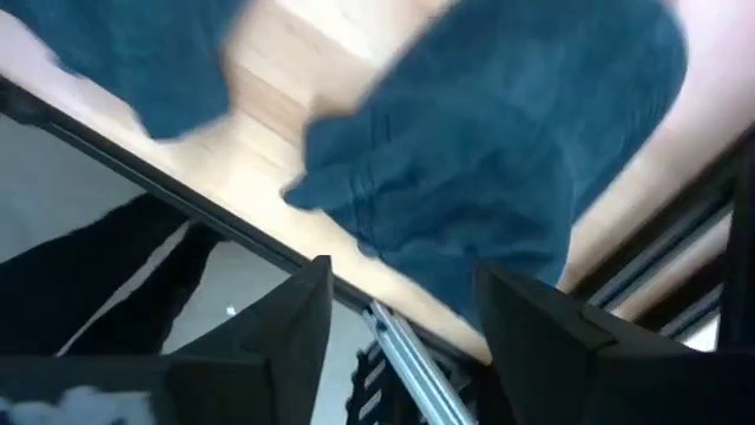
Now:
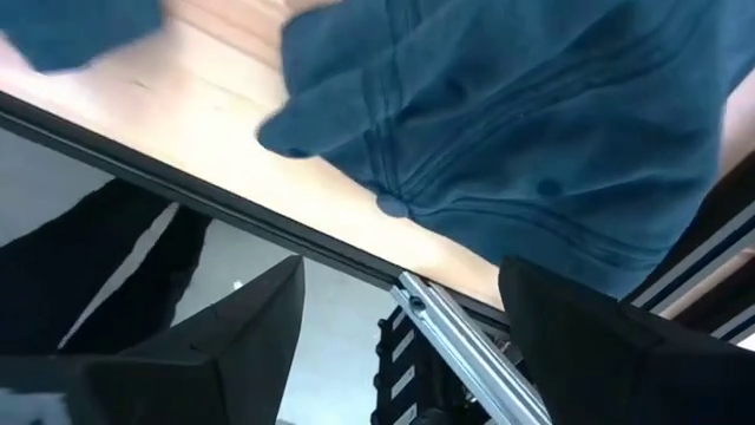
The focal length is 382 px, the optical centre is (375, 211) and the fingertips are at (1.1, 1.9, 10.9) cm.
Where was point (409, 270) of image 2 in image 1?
[378, 300]
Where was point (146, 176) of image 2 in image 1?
[189, 205]
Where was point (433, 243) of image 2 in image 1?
[396, 280]
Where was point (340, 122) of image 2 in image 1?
[337, 191]
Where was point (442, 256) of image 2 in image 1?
[403, 291]
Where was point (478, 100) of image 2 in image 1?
[428, 186]
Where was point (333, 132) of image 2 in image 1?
[332, 197]
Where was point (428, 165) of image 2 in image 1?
[394, 225]
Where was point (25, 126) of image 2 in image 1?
[117, 164]
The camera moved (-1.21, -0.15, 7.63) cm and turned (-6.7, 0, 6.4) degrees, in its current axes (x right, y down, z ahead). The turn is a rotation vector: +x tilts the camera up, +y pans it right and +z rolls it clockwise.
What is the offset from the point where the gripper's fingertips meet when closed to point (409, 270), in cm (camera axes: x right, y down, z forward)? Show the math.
Match in image 1: (378, 300)
Lens distortion: small
With the camera's turn undone = (378, 300) rotated by (6.7, 0, -6.4) degrees = (385, 253)
Shift in x = 385 - 409 = -24 px
Pixels from centre = 385 - 375 = 10 px
Depth = (focal length * move right - pixels from centre * move ahead) / shift = (382 * (-1.21) - 10 * 7.63) / (-24) = (-462.22 - 76.3) / (-24) = -538.52 / (-24) = 22.4 cm
Right of the camera = (x - centre x) * depth / focal length = (409 - 375) * 22.4 / 382 = 2.0 cm
Down from the camera = (y - centre y) * depth / focal length = (270 - 211) * 22.4 / 382 = 3.5 cm
From the fingertips = (right, down, depth) - fingertips = (2.0, 3.5, 22.4) - (1.1, 1.9, 10.9) = (0.9, 1.6, 11.5) cm
Would the fingertips close on that exact spot? no
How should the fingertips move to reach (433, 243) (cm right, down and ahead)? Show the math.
Match in image 1: (396, 280)
Lens distortion: small
With the camera's turn undone = (396, 280) rotated by (6.7, 0, -6.4) degrees = (401, 232)
Shift in x = 401 - 433 = -32 px
Pixels from centre = 401 - 375 = 26 px
Depth = (focal length * move right - pixels from centre * move ahead) / shift = (382 * (-1.21) - 26 * 7.63) / (-32) = (-462.22 - 198.38) / (-32) = -660.6 / (-32) = 20.6 cm
Right of the camera = (x - centre x) * depth / focal length = (433 - 375) * 20.6 / 382 = 3.1 cm
Down from the camera = (y - centre y) * depth / focal length = (243 - 211) * 20.6 / 382 = 1.7 cm
From the fingertips = (right, down, depth) - fingertips = (3.1, 1.7, 20.6) - (1.1, 1.9, 10.9) = (2.0, -0.2, 9.7) cm
Would the fingertips close on that exact spot? no
